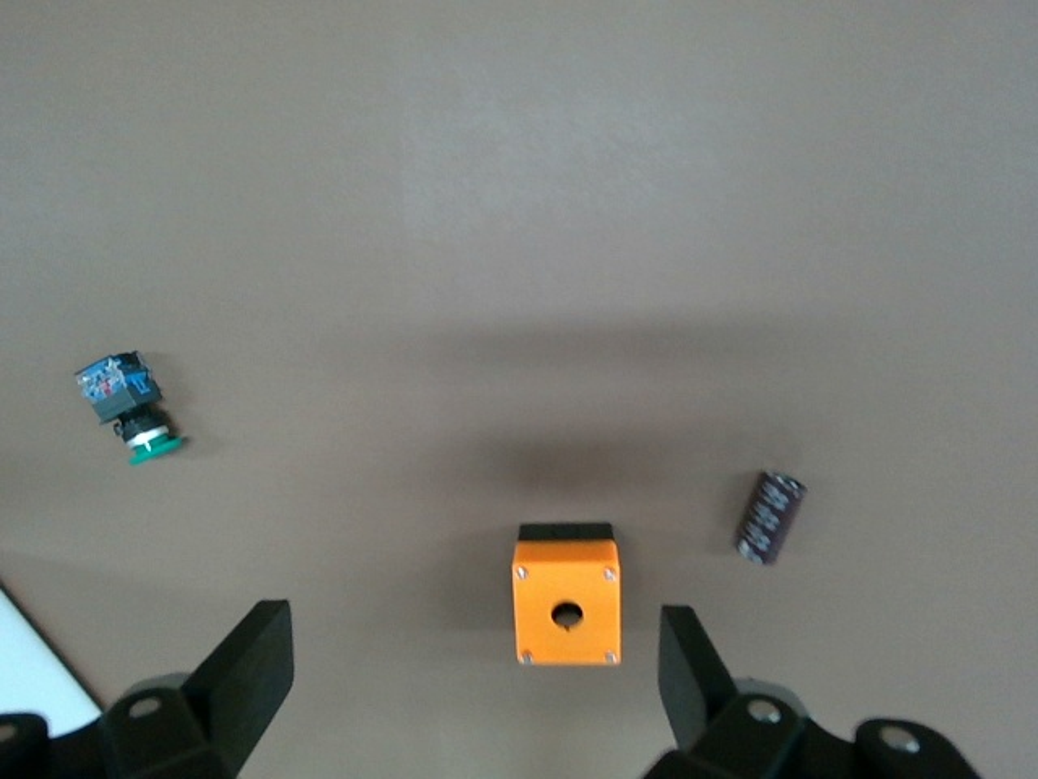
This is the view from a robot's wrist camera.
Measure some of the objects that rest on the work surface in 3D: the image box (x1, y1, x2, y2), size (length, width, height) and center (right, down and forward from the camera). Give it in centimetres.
1. orange box: [513, 523, 621, 665], [8.2, 7.1, 6.4], [3.5, 14.4, 45.7] cm
2. black cylindrical capacitor: [735, 471, 806, 565], [6.4, 2.6, 3.0], [17.9, 9.1, 45.1] cm

